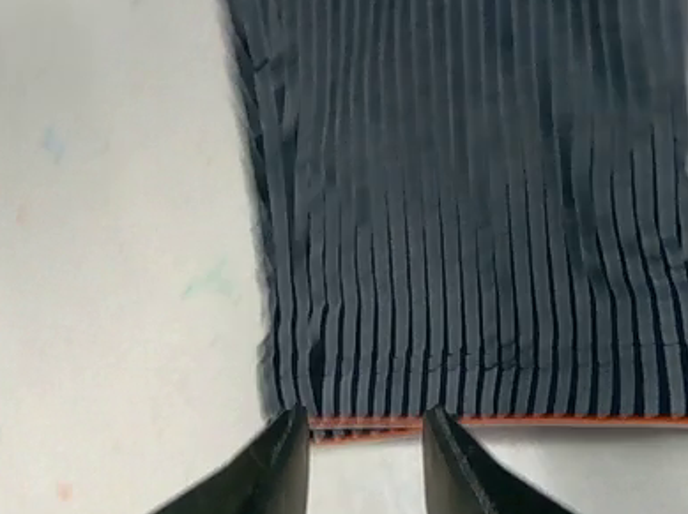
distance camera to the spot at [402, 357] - 9.9 in
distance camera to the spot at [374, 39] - 10.4 in
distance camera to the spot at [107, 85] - 12.8 in
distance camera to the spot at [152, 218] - 12.1 in
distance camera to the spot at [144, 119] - 12.4 in
